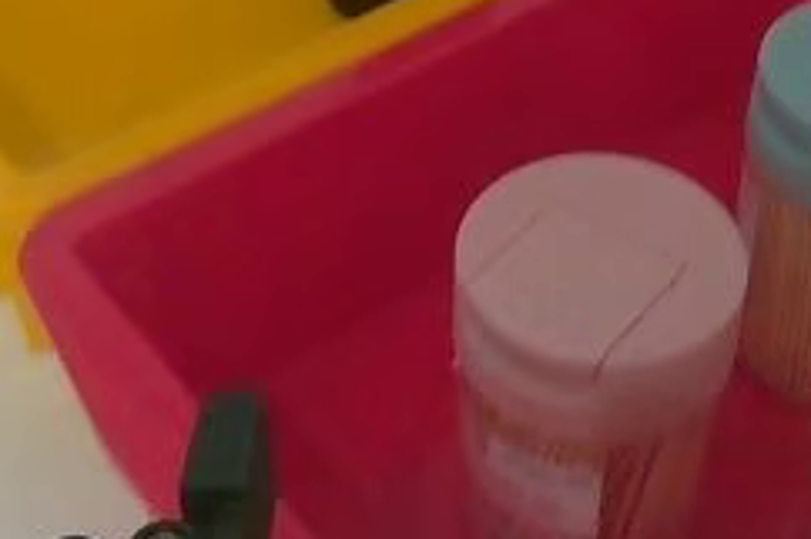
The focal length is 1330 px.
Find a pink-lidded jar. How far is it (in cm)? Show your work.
Pixel: (547, 463)
Edge pixels: (460, 385), (725, 385)
Apparent size = 725 - 460 = 265 px
Physical size ≈ 4.5 cm
Distance = focal length × physical size / apparent size = 1330 × 4.5 / 265 = 22.6 cm
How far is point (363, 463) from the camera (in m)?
0.290
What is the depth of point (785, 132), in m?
0.259
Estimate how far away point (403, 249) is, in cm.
31.5
